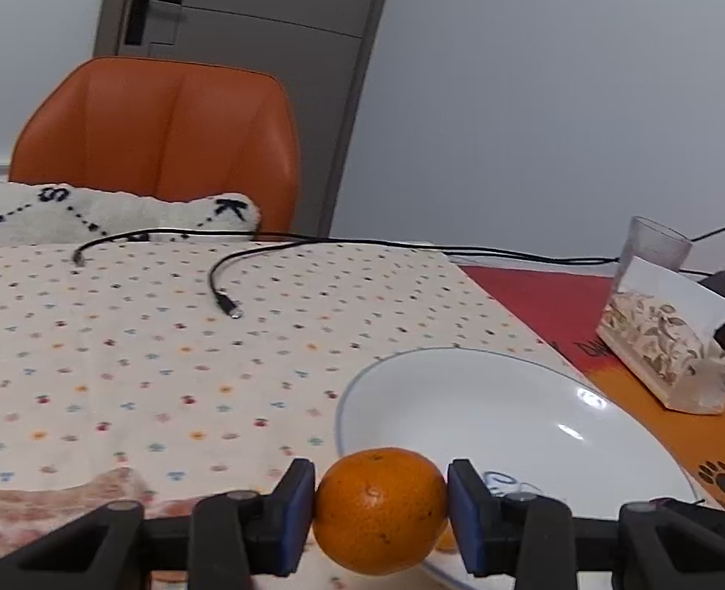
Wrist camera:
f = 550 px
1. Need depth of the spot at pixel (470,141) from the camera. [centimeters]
It's roughly 131.3 centimeters from the lens.
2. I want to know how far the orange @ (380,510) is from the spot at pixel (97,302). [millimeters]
Close to 329 millimeters.
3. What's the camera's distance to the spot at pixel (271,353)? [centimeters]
It's 36.7 centimeters away.
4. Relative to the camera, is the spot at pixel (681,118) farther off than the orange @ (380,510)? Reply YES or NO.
YES.
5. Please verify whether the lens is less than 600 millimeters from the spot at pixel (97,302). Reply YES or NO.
YES.
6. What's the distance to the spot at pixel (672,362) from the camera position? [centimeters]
Approximately 42.1 centimeters.
